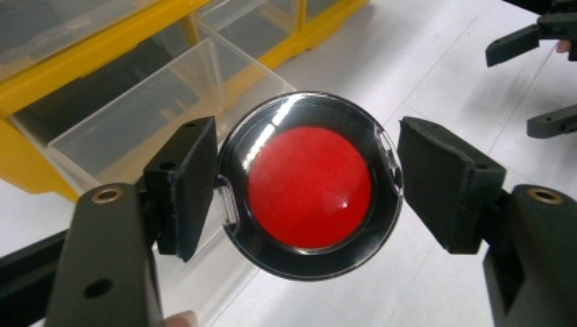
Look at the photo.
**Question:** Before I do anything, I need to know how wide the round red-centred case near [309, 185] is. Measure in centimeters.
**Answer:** 5.4 centimeters

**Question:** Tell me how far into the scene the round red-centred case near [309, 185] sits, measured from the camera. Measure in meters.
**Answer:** 0.088 meters

